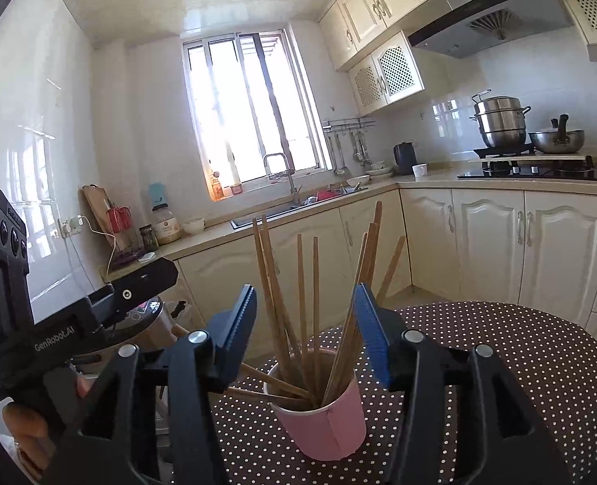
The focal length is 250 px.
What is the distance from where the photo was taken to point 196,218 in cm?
158.0

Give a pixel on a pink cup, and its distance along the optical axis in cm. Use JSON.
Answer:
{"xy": [324, 425], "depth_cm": 15.5}

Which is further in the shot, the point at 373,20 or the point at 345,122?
the point at 345,122

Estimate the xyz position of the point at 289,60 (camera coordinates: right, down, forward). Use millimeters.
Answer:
(-90, -1566, 1723)

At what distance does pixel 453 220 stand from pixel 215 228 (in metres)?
1.331

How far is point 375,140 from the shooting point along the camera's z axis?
6.313 feet

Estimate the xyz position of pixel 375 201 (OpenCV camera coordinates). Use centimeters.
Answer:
(43.9, -23.0, 135.4)

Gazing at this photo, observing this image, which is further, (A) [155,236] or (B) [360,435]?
(A) [155,236]

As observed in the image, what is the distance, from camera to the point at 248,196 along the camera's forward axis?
1698 millimetres

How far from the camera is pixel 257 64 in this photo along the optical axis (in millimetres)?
1631

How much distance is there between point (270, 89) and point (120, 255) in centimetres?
160.3

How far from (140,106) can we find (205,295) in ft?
4.553

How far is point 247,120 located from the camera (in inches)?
66.75

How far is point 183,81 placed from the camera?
1386 mm

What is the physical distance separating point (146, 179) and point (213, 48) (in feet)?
3.953

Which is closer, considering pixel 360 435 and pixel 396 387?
pixel 396 387

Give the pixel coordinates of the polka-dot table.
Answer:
(526, 365)

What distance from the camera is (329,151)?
184.1 cm

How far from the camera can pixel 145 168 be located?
1389 millimetres
